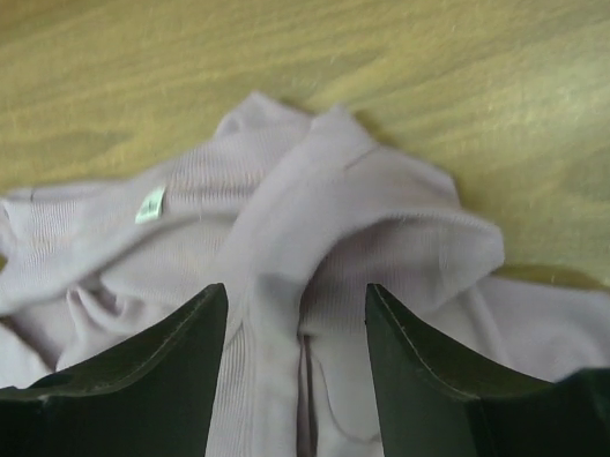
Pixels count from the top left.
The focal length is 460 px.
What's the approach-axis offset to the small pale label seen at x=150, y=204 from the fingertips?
5.6 cm.
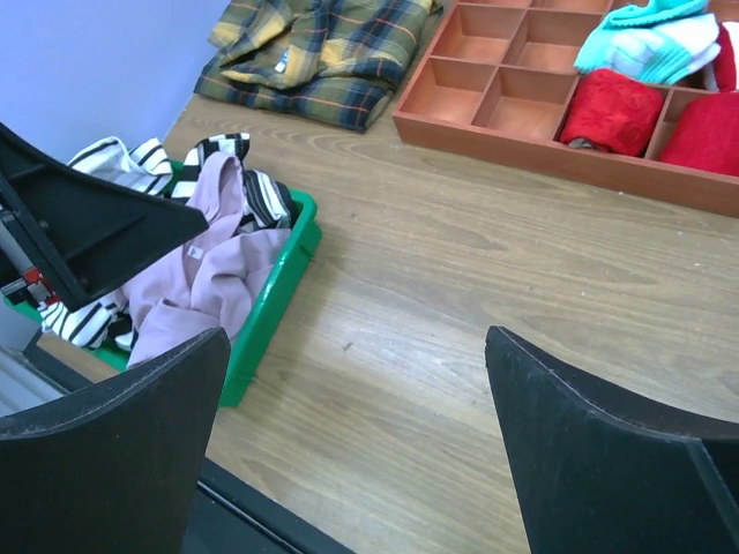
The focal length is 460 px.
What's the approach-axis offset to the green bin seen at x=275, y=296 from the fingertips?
20.8 cm.
